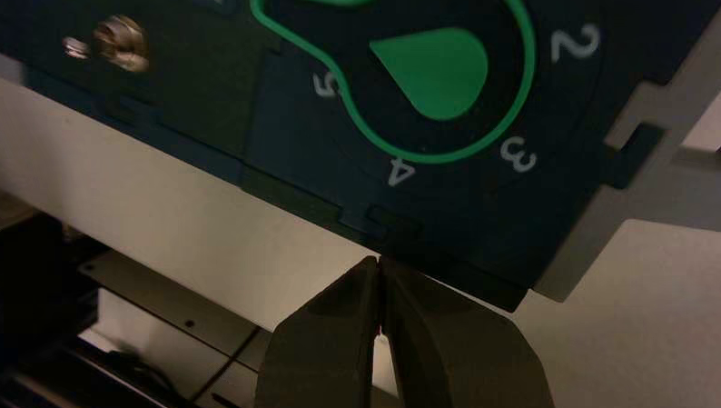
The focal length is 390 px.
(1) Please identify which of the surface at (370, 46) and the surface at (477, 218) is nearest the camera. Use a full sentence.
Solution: Between the surface at (370, 46) and the surface at (477, 218), the lens is nearest to the surface at (370, 46).
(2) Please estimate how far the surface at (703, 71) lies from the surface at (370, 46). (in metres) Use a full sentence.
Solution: The distance separating the surface at (703, 71) and the surface at (370, 46) is roughly 0.073 meters.
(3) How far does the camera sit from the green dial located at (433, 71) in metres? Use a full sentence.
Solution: The z-distance from the camera to the green dial located at (433, 71) is 0.082 meters.
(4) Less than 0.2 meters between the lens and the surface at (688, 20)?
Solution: Yep.
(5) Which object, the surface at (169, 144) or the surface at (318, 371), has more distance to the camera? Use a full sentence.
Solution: Of the surface at (169, 144) and the surface at (318, 371), the one farther from the camera is the surface at (169, 144).
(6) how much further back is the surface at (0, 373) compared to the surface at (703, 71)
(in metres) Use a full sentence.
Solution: From the viewpoint, the surface at (0, 373) is farther than the surface at (703, 71) by approximately 0.216 meters.
